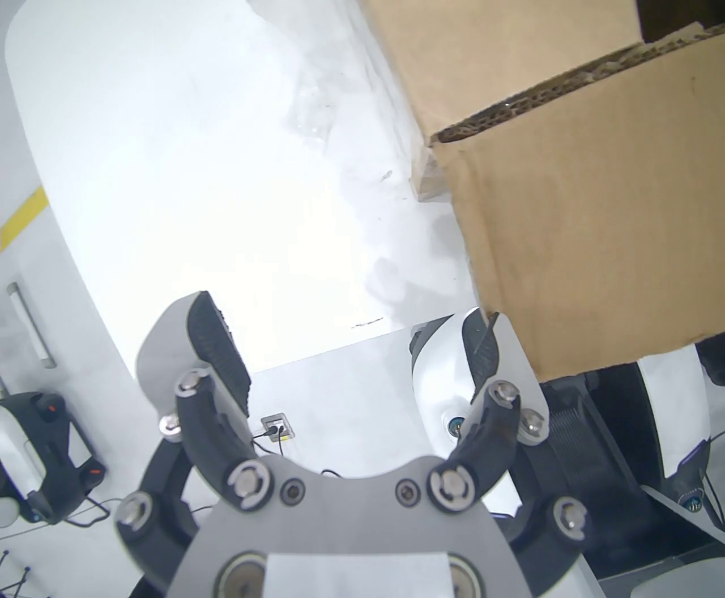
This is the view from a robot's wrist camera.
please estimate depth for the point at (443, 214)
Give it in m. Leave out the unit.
0.252
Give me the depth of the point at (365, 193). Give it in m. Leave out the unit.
0.261
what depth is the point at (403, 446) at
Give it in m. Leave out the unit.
1.003
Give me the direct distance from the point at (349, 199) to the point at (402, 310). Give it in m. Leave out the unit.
0.124
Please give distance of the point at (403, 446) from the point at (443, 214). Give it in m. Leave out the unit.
0.983
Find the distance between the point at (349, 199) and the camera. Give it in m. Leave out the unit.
0.265
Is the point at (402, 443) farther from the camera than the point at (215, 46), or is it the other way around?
point at (402, 443)
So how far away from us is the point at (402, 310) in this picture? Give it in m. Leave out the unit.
0.281
